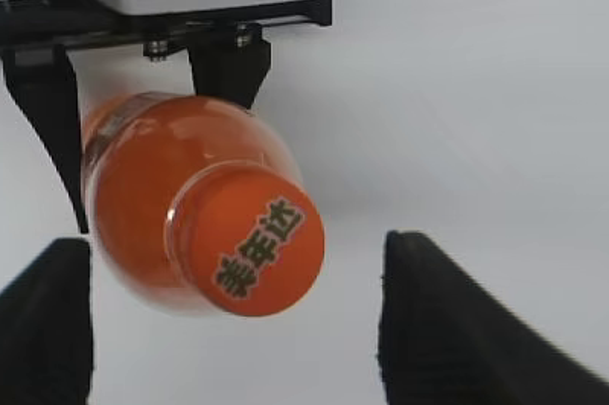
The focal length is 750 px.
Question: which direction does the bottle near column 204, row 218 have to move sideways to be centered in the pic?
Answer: Right.

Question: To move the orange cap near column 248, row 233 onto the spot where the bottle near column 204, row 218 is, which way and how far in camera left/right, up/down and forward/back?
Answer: Left 9 mm / up 3 mm / back 0 mm.

